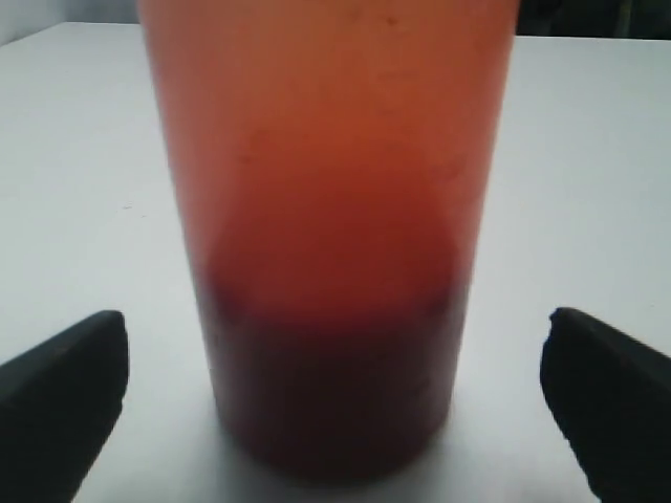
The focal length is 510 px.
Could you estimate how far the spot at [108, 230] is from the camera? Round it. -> 22 cm
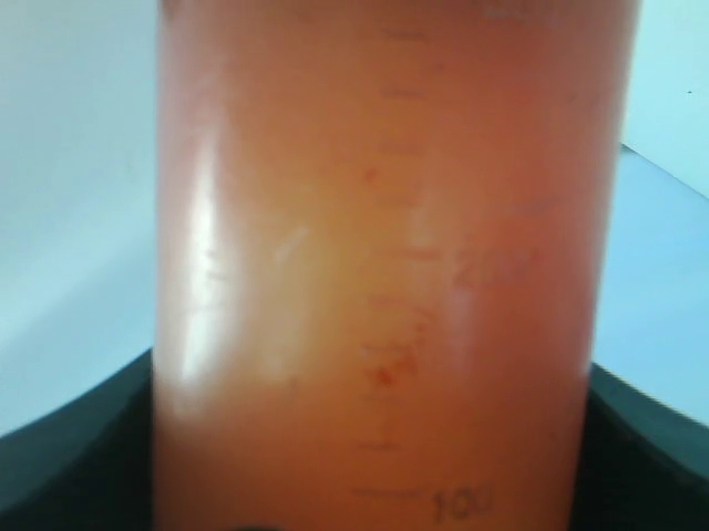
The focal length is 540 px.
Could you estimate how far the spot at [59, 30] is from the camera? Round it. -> 43 cm
